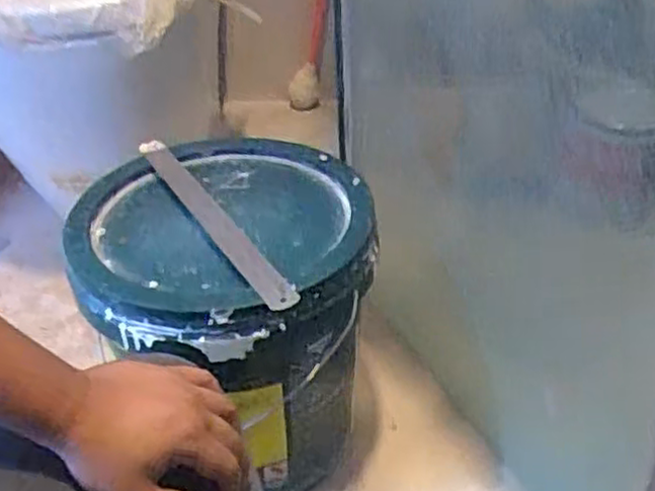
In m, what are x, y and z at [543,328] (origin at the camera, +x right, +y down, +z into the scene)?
(0.418, 0.161, 1.405)

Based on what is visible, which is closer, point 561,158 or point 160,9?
point 160,9

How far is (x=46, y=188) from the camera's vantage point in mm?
1154

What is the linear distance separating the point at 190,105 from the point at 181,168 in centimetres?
63.9

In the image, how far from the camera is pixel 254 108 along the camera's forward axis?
5.931 ft

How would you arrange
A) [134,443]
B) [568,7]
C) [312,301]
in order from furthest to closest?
[568,7] > [312,301] > [134,443]

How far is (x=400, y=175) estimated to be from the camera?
150.6cm

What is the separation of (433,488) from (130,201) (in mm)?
477

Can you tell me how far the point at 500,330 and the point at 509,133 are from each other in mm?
396

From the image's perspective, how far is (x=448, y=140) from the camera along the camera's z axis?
1412mm

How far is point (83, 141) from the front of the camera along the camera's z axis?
103.5cm

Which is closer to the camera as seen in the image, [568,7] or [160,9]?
[160,9]

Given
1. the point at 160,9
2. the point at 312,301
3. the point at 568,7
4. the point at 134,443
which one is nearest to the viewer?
the point at 134,443

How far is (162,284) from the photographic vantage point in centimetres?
68.4

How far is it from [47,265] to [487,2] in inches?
34.82

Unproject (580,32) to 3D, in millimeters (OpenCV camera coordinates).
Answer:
(423, -355, 1207)

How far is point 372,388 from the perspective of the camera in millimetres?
963

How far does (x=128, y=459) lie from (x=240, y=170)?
16.83 inches

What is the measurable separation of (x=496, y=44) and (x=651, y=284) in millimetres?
497

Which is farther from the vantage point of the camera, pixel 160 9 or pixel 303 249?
pixel 160 9

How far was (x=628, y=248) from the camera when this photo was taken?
1.317m

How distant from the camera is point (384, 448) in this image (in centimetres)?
90.2

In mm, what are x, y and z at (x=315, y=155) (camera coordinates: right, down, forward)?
(-14, -105, 849)
